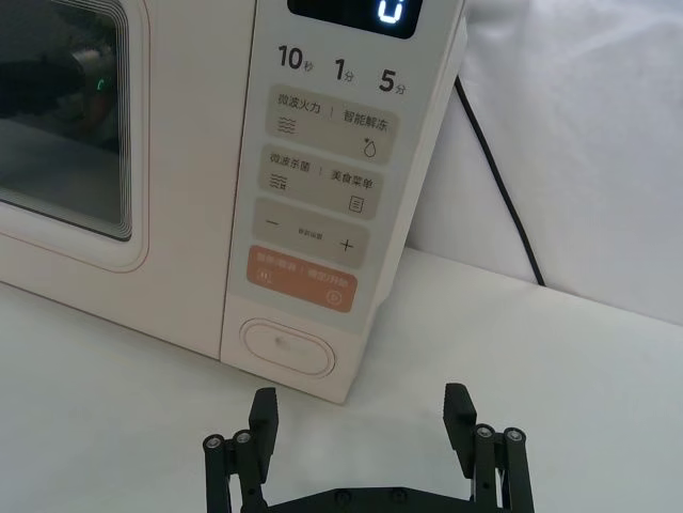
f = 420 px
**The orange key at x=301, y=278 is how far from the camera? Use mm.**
219mm.

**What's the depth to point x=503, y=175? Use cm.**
46.0cm.

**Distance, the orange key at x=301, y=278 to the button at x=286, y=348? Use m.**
0.048m.

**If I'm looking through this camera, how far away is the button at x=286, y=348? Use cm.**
24.1cm.

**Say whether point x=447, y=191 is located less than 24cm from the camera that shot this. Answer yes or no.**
No.

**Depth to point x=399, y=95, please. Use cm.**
17.2cm.

